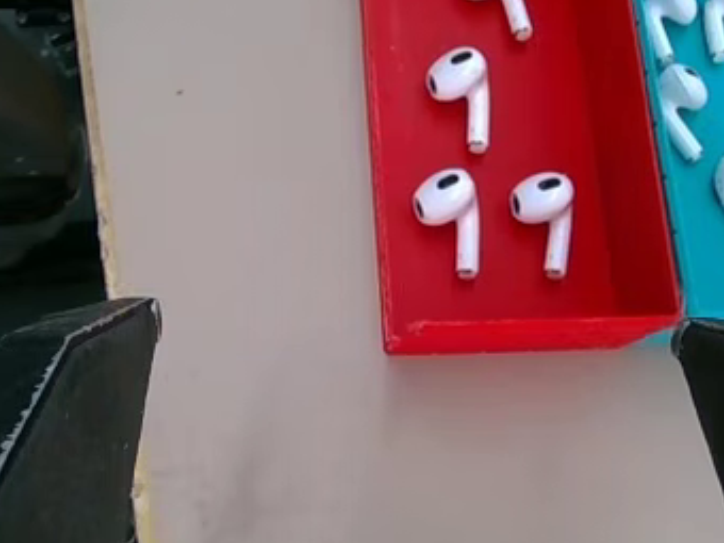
what's the real distance the spot at [105, 365] to the red-and-blue tray located at [384, 92]
A: 187 mm B: 44 mm C: 91 mm D: 22 mm
-> A
i need the depth for the red-and-blue tray located at [384, 92]
A: 256 mm B: 142 mm
-> A
Is the separation between the spot at [580, 222] and the camera under 200 mm?
A: No B: Yes
-> A
Based on this photo, what's the distance between the spot at [290, 431] and the spot at [531, 158]?
A: 525 mm B: 241 mm C: 111 mm
-> C
camera to the spot at [531, 158] longer than camera to the spot at [207, 365]?
A: No B: Yes
-> B
